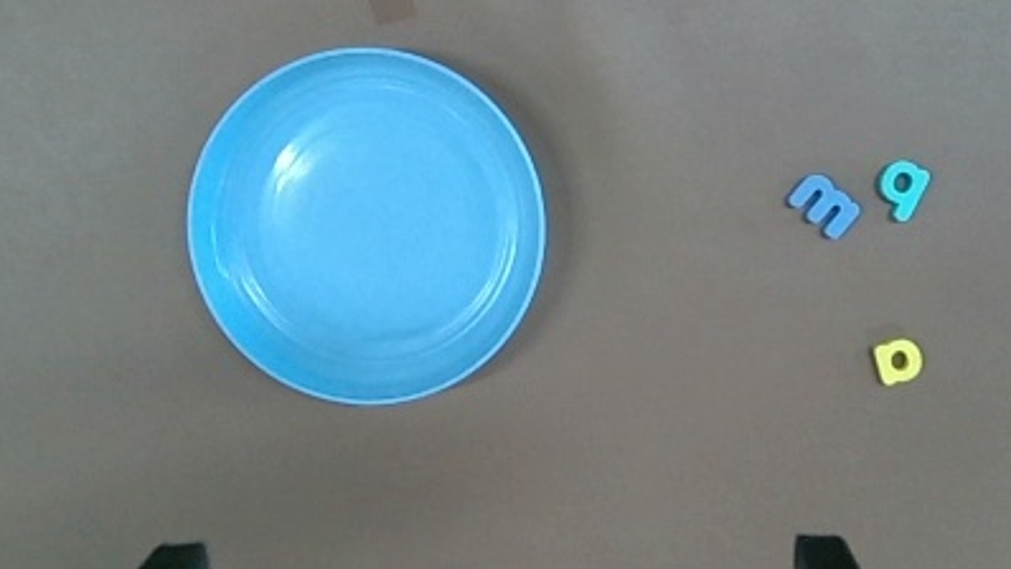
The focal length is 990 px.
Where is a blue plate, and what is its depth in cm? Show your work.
Position in the image: (367, 201)
Endpoints: (189, 226), (544, 226)
Apparent size = 544 - 189 = 355 px
True size ≈ 19.7 cm
Distance from the camera = focal length × true size / apparent size = 990 × 19.7 / 355 = 54.9 cm
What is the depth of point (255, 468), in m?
0.579
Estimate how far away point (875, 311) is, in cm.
56.9
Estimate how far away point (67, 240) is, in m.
0.571
